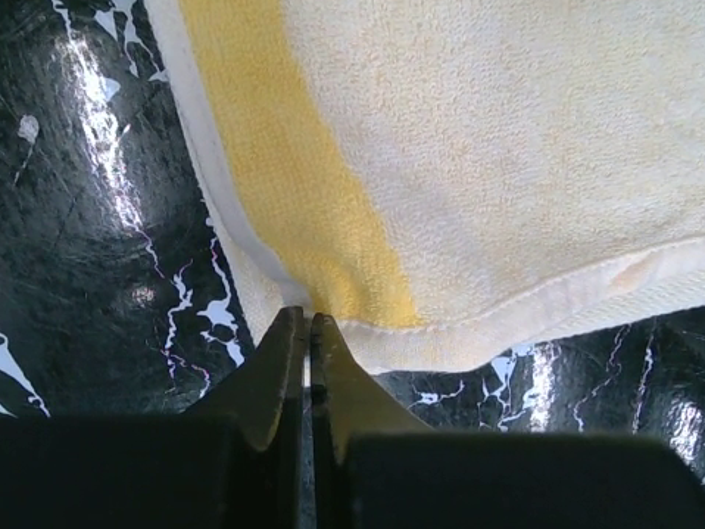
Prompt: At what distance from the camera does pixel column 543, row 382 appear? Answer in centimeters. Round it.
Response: 21 centimeters.

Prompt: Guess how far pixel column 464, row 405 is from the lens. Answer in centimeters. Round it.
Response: About 20 centimeters.

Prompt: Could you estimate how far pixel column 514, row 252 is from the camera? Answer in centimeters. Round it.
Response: That's 16 centimeters.

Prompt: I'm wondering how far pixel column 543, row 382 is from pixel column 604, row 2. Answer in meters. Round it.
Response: 0.12 meters or so.

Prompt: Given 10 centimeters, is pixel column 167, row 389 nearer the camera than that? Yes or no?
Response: no

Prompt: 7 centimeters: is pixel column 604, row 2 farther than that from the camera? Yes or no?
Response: yes

